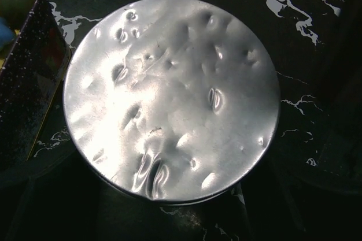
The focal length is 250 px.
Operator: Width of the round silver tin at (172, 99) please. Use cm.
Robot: about 7.5 centimeters
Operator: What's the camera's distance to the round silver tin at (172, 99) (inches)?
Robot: about 3.4 inches
